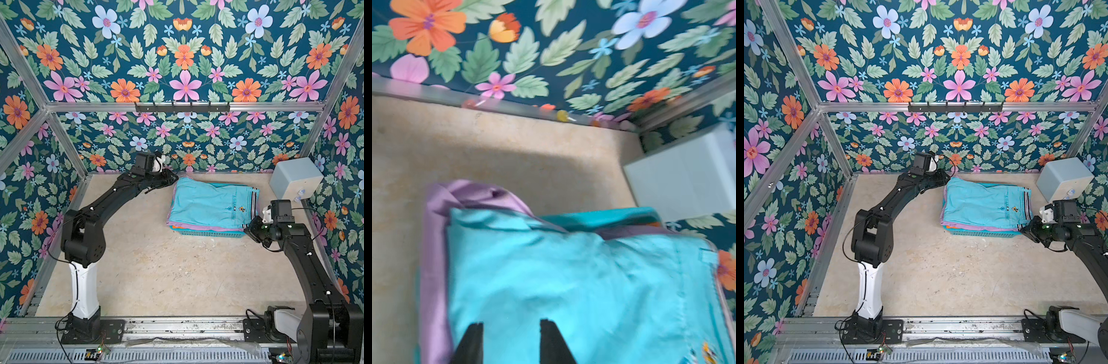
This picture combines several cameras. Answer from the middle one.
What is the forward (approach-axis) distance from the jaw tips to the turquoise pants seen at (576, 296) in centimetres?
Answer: 7.3cm.
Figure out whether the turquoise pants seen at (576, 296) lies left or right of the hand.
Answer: Right.
